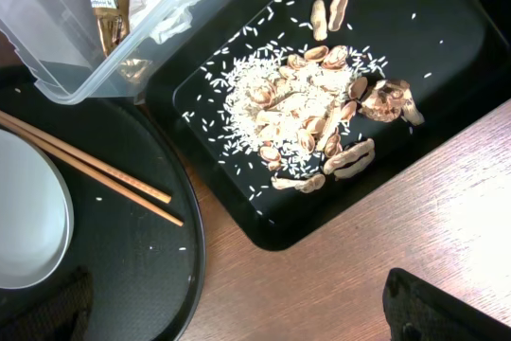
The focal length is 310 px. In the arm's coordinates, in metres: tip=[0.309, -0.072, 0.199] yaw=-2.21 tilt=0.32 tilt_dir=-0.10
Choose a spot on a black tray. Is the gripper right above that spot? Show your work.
Black tray: at (141, 254)
Spot straight below the gripper: (273, 174)
Error right in the picture ≈ -0.141 m
Error up in the picture ≈ -0.094 m
Picture right, in the arm's axes = (cos(yaw), sin(yaw)) = (cos(-2.21), sin(-2.21)) = (-0.597, -0.803)
Picture up, in the arm's axes = (-sin(yaw), cos(yaw)) = (0.803, -0.597)
Move = error right * picture right + error up * picture up = -0.141 * (-0.597, -0.803) + (-0.094) * (0.803, -0.597) = (0.009, 0.169) m
New position = tip + move = (0.309, -0.072) + (0.009, 0.169) = (0.318, 0.097) m
Length of the move = sqrt(0.009^2 + 0.169^2) = 0.169 m
Lined up (within 0.02 m)? 0.169 >= 0.02, so no
